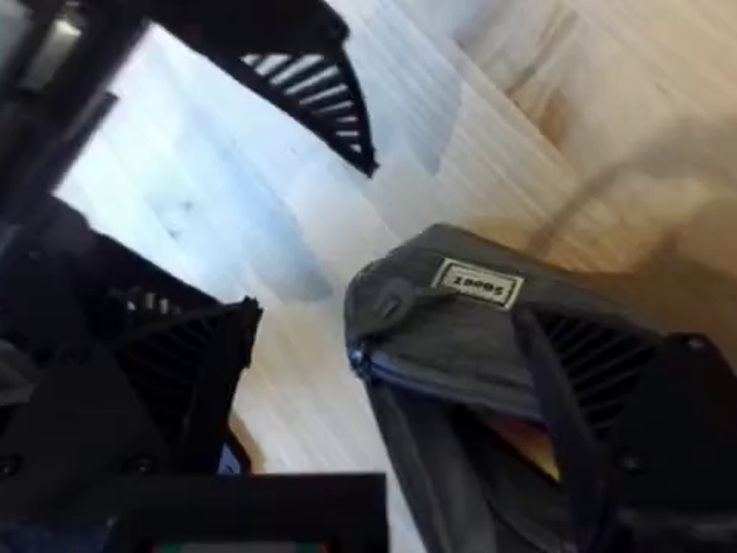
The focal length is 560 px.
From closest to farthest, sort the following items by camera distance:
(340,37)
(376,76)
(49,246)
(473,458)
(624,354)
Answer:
1. (624,354)
2. (340,37)
3. (49,246)
4. (473,458)
5. (376,76)

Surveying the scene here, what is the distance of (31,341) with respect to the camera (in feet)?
0.76

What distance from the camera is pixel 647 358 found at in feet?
0.46

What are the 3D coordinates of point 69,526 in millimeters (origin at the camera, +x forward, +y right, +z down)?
(100, -52, 44)

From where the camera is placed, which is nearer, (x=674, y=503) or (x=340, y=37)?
(x=674, y=503)

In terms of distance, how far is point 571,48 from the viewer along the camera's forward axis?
0.25 meters

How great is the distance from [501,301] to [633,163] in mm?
88

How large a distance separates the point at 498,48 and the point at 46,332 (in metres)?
0.24

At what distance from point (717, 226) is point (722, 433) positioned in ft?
0.51

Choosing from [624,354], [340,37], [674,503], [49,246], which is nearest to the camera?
[674,503]

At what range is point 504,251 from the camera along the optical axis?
0.27m

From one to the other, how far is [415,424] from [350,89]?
133mm

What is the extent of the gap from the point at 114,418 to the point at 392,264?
0.522 feet

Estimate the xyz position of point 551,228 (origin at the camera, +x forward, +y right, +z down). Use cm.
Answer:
(27.1, 8.9, -2.4)

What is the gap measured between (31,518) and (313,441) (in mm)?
278

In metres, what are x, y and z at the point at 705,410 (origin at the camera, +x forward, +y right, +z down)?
(0.117, 0.071, 0.028)

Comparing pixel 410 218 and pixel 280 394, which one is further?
pixel 280 394

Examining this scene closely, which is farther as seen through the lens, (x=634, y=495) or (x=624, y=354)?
(x=624, y=354)

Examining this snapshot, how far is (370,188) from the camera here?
12.54 inches

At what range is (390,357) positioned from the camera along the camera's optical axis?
0.715ft

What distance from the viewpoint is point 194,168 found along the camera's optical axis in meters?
0.39

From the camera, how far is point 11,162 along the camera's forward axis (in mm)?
188

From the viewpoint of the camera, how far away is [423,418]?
0.23 meters
